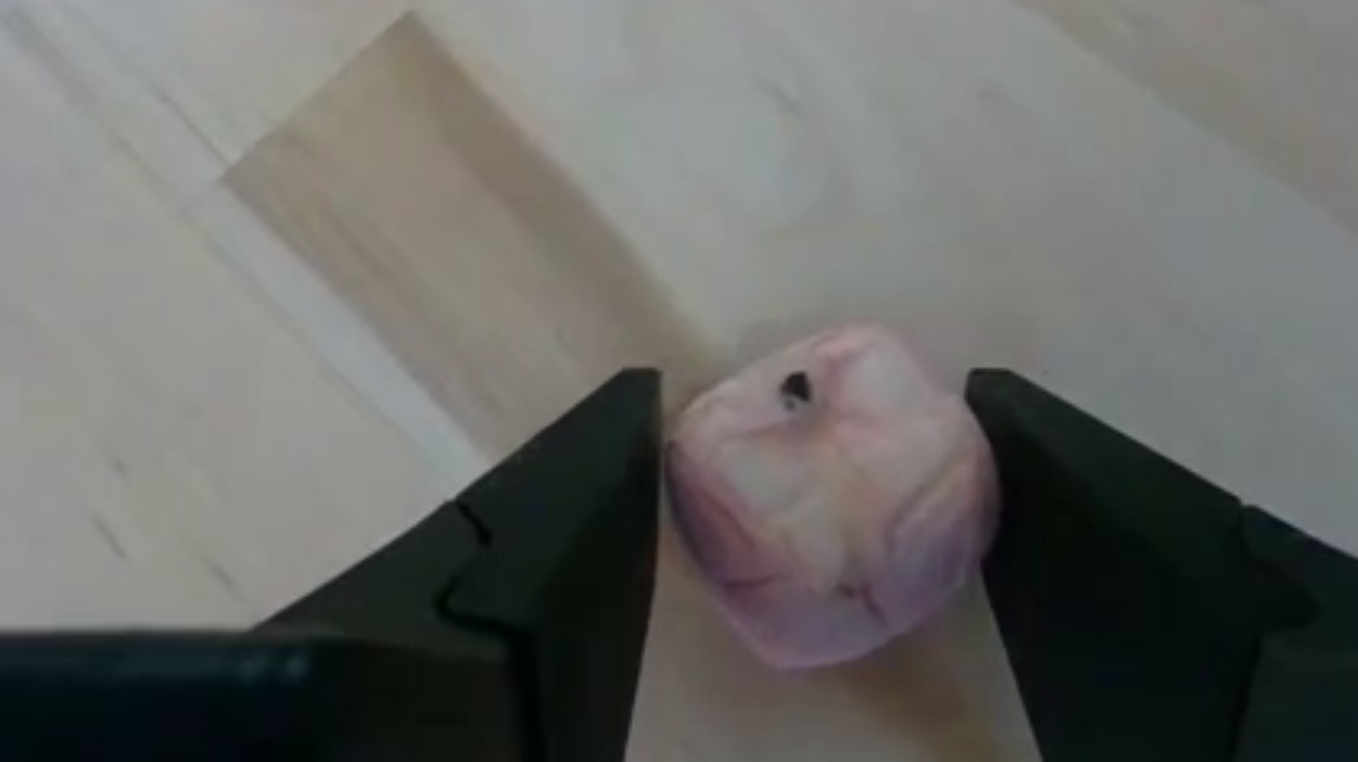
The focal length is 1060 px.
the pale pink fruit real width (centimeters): 2.8
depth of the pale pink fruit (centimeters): 9.1
